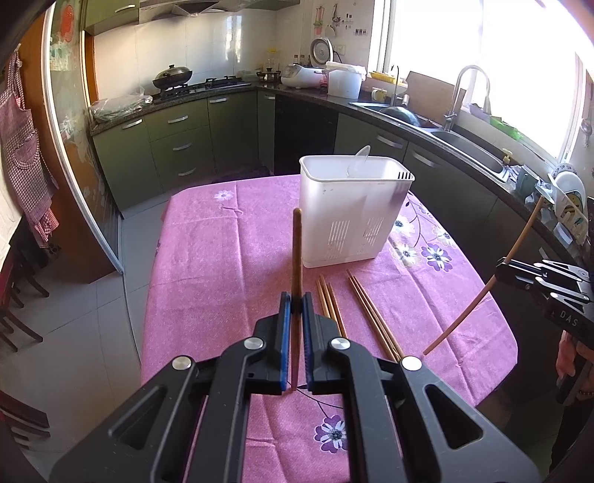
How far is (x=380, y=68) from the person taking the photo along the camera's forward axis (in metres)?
1.22

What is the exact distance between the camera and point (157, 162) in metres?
1.39

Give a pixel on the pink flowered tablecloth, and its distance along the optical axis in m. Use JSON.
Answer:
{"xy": [222, 260], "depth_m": 0.354}

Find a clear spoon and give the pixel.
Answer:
(359,159)

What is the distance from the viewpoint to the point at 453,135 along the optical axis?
861 millimetres

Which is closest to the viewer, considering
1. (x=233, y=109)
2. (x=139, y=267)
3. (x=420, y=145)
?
(x=420, y=145)

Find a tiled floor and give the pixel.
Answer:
[92, 297]

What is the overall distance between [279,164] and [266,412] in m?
1.68

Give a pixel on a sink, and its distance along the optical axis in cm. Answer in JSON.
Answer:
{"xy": [471, 148], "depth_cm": 80.7}

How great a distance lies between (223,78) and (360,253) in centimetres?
212.6

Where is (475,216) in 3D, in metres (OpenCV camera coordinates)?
(0.638, -0.097, 0.621)

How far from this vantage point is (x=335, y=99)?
3.453ft

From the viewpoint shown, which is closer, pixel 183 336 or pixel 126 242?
pixel 183 336

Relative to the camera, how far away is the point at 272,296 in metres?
0.31

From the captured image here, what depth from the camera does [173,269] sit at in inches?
13.06

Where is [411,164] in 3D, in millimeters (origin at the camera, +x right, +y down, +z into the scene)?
(460, -312, 784)

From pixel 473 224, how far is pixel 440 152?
285 millimetres

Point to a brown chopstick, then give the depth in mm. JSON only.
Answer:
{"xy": [297, 253], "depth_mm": 133}

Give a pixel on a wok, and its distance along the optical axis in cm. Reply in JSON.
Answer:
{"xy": [173, 75], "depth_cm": 114.0}

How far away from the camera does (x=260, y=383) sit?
0.06m

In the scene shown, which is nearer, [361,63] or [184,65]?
[361,63]

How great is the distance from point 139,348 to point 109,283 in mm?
530

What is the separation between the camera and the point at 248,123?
1.64 m
